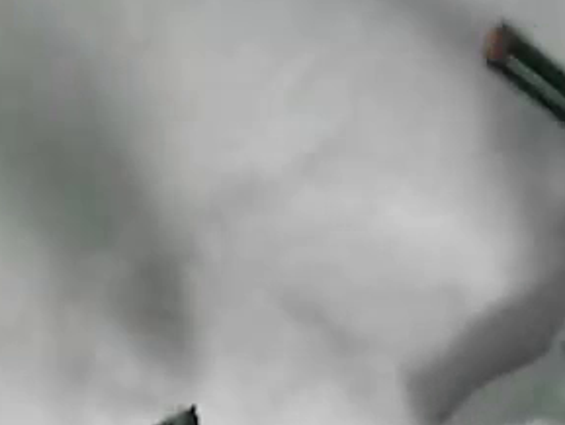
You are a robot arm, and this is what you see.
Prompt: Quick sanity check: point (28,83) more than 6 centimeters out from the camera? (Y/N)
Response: Y

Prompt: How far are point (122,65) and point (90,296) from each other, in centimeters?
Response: 3.4

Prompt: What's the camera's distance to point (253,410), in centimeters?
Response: 12.2

